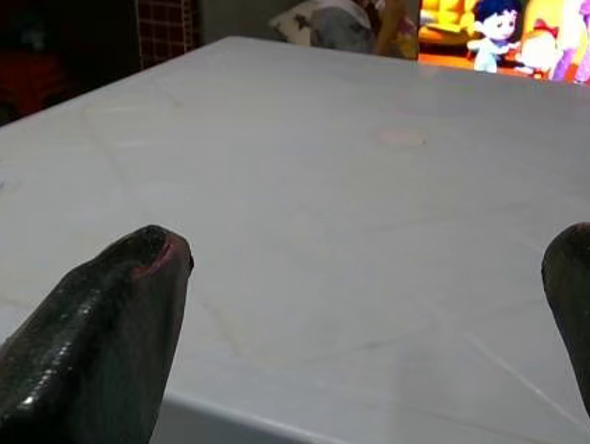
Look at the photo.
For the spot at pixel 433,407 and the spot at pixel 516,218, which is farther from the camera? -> spot at pixel 516,218
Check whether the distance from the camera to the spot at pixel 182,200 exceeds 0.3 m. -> Yes.
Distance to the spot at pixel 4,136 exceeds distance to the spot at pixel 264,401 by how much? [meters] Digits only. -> 0.281
